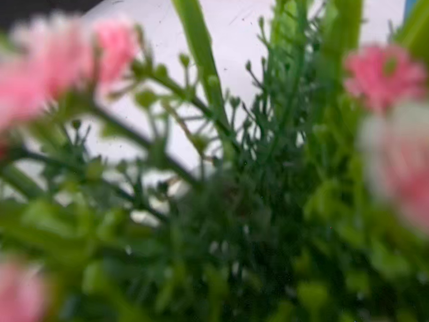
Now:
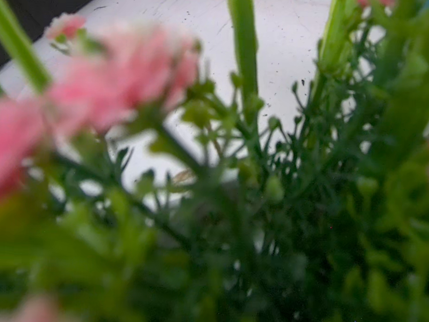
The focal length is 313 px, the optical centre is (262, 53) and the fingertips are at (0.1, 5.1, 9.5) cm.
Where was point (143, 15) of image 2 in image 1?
[158, 9]
